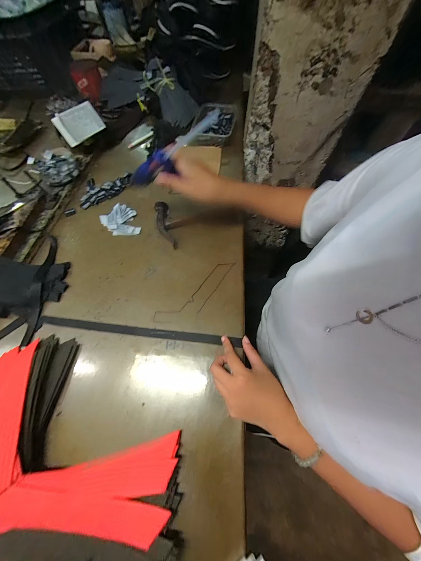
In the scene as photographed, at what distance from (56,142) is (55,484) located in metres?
0.83

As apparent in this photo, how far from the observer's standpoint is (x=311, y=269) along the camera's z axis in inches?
9.94

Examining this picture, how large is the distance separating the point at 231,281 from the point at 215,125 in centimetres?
54.8

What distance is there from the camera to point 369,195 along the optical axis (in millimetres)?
229

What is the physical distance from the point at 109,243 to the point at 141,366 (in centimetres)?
28.4

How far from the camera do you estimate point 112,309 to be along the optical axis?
382 mm

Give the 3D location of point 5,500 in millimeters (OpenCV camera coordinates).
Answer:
(-237, 254, 230)

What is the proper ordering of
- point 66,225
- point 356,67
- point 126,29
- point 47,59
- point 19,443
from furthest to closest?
point 126,29, point 47,59, point 66,225, point 356,67, point 19,443

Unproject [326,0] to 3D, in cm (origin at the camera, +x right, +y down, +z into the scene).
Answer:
(17.2, -41.6, 29.5)

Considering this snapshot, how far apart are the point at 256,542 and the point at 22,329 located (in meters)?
1.04

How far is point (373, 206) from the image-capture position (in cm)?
21.1

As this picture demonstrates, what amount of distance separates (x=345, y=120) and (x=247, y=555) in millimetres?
734

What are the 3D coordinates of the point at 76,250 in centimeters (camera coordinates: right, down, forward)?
(-29.6, -6.5, 44.0)

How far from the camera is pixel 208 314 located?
1.215ft

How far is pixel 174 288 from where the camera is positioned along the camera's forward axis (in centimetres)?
40.0

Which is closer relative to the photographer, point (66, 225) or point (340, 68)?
point (340, 68)

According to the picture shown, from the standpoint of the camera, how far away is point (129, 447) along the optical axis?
0.928 feet

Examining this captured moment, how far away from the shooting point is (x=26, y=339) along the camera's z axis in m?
0.36

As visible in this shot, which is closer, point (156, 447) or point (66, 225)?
point (156, 447)

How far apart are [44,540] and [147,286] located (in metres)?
0.34

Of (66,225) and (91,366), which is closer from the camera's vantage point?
(91,366)

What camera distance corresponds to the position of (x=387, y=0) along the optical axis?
0.29m

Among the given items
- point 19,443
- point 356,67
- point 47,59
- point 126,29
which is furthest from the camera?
point 126,29
